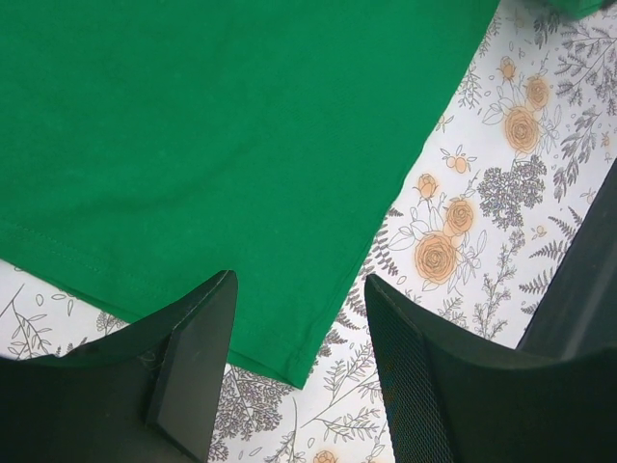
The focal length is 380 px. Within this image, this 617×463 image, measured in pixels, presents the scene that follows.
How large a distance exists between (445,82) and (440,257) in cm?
14.1

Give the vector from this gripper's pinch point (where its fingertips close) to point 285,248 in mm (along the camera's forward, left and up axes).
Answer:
(106, 9, 9)

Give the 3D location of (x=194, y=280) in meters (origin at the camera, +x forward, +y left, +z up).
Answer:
(0.236, 0.066, -0.028)

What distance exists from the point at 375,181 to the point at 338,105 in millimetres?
61

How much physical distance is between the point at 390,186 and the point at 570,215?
0.196 m

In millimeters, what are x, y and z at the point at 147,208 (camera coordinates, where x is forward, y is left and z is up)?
(228, 93, 16)

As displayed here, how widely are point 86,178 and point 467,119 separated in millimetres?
288

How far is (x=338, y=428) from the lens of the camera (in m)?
0.268

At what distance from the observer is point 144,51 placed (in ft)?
0.760

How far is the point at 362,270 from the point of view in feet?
0.911

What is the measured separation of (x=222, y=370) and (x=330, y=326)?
14.6 centimetres

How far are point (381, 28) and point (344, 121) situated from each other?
0.082 metres

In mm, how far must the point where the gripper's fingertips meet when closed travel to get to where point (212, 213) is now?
111

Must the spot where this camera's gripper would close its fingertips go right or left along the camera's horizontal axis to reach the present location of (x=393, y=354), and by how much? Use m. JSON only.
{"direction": "right", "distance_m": 0.026}

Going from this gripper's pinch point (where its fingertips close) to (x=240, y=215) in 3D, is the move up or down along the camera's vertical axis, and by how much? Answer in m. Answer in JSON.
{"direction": "up", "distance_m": 0.031}

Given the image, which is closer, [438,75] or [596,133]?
[438,75]

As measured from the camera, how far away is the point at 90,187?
219 millimetres

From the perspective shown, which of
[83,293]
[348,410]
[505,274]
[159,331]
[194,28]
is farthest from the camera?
[505,274]

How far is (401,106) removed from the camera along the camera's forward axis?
0.290 metres

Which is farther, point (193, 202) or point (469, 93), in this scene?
point (469, 93)

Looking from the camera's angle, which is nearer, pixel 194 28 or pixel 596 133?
pixel 194 28

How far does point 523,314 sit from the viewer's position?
32.7cm

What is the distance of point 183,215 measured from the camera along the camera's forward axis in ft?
0.770

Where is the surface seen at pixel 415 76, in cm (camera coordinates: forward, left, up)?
(29.5, -9.0, 12.4)

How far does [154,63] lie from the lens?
23.3 cm

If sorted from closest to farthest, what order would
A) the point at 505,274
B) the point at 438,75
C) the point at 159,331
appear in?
the point at 159,331
the point at 438,75
the point at 505,274

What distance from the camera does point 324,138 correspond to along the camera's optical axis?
0.880 feet
